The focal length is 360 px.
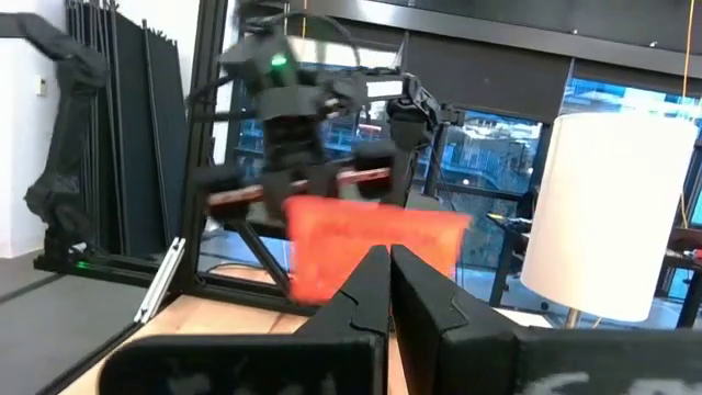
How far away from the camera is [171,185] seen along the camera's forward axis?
271.2cm

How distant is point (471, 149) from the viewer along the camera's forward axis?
3368mm

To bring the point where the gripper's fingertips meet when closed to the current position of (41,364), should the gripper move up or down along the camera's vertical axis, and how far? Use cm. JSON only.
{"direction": "down", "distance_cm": 18.1}

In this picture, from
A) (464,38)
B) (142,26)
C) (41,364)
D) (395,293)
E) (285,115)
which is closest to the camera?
(395,293)

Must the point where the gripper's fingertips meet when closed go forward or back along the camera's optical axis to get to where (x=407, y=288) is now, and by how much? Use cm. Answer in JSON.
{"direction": "back", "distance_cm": 3.0}

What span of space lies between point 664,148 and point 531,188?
10.679 ft

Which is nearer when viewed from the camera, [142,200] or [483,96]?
[142,200]

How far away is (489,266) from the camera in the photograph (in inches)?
138.94

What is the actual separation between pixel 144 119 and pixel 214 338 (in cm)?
288.3

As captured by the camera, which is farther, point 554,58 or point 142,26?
point 554,58

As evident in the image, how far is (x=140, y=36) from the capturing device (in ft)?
7.868

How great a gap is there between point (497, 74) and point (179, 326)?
3320mm

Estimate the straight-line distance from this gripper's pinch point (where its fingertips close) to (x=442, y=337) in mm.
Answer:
51

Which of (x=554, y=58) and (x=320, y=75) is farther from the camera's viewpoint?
(x=554, y=58)

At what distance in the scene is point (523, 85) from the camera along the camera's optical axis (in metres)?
3.196

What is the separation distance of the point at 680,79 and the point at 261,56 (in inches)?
167.44

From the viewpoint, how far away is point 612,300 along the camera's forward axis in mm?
423

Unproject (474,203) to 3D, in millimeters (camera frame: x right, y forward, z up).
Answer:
(1130, 3453, -55)

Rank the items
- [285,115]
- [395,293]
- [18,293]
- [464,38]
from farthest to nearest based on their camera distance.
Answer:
1. [464,38]
2. [18,293]
3. [285,115]
4. [395,293]

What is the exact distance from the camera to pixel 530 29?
3.093 metres

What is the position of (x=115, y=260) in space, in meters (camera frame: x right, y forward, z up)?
(-0.465, 0.674, -0.120)

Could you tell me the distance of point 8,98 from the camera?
6.668 ft

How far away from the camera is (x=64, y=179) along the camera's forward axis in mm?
619

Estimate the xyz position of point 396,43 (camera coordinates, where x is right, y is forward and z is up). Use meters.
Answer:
(0.339, 3.129, 1.365)

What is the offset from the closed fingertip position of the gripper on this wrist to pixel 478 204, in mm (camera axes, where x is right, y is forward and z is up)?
(1162, 3342, -48)

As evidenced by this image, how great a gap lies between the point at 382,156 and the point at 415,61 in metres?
3.131

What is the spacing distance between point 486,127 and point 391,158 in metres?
3.277
